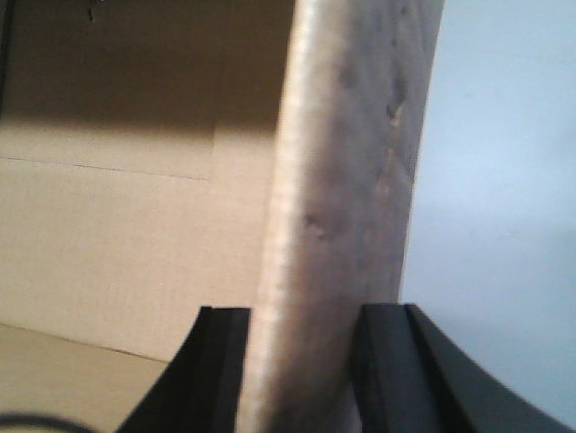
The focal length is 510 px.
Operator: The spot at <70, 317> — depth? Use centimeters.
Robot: That's 36.9 cm.
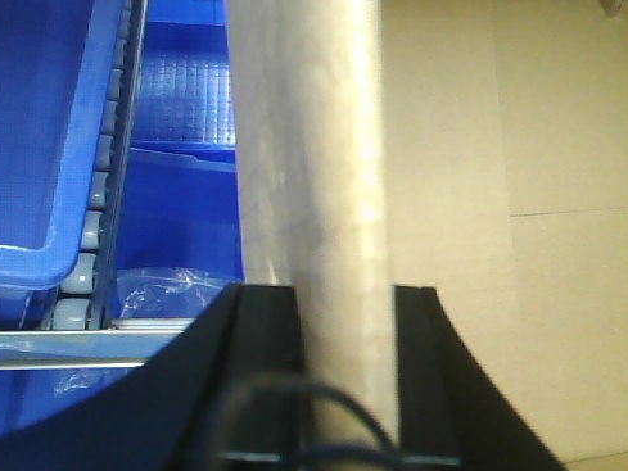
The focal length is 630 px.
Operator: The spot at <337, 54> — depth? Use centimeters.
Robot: That's 8.4 cm.
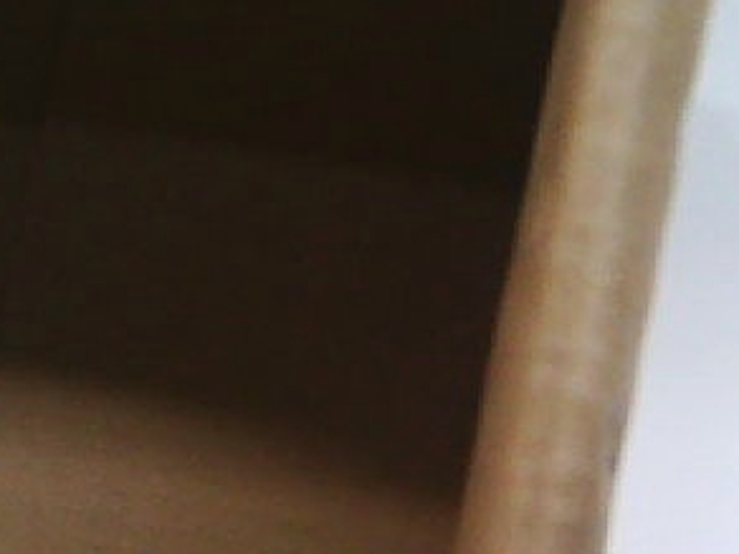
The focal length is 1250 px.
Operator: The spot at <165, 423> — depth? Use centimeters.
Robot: That's 33.6 cm.
